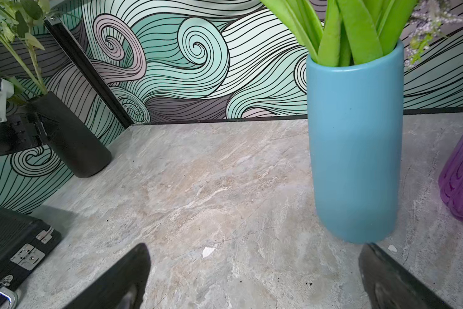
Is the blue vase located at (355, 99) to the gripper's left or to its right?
right
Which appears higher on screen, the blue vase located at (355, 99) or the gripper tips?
the blue vase located at (355, 99)
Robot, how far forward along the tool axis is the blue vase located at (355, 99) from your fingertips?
3.8 inches
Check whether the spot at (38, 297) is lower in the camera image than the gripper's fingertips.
yes
